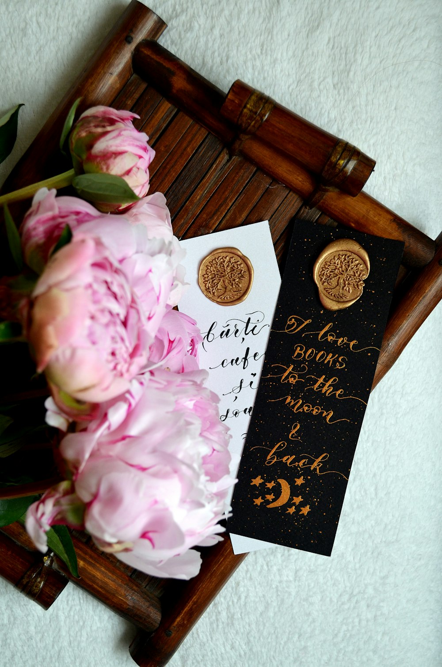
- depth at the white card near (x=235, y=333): 36.9 cm
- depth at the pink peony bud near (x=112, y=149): 26.7 cm
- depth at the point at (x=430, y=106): 39.8 cm
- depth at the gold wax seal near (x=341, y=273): 36.9 cm
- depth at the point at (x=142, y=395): 22.4 cm
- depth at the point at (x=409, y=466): 42.6 cm
